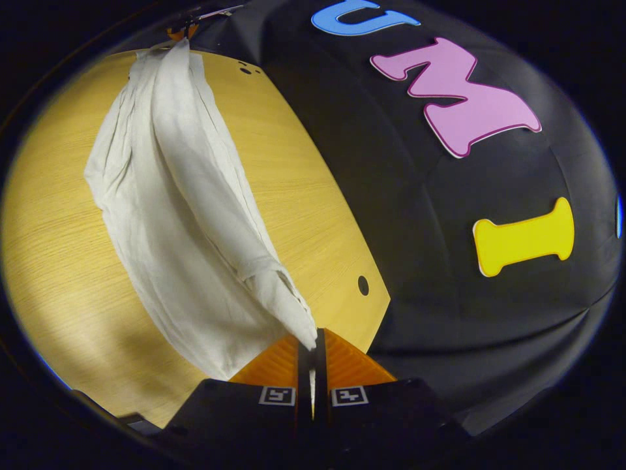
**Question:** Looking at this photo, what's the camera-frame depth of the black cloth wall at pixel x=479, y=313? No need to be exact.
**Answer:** 41 cm.

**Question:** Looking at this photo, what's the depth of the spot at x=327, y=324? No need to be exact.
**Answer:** 37 cm.

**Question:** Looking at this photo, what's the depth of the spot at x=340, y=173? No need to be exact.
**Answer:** 58 cm.

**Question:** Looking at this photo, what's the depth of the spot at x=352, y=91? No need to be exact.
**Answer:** 44 cm.

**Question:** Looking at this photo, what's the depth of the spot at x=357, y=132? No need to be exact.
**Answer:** 49 cm.

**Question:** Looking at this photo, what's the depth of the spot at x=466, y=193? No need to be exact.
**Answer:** 37 cm.

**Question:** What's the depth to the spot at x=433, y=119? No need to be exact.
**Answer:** 35 cm.

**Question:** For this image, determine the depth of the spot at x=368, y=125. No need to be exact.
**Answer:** 46 cm.

